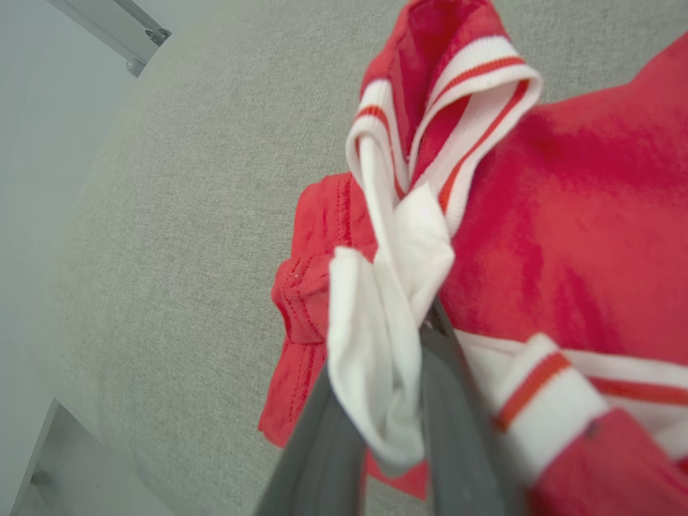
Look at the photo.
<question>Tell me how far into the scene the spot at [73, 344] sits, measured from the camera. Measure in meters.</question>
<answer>about 0.316m</answer>
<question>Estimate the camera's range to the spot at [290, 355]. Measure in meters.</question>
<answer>about 0.167m</answer>
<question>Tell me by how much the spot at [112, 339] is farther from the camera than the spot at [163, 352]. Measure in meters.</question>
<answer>about 0.041m</answer>
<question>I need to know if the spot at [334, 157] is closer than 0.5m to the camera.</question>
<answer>yes</answer>
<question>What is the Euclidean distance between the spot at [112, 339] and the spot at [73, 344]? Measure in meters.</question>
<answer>about 0.063m</answer>
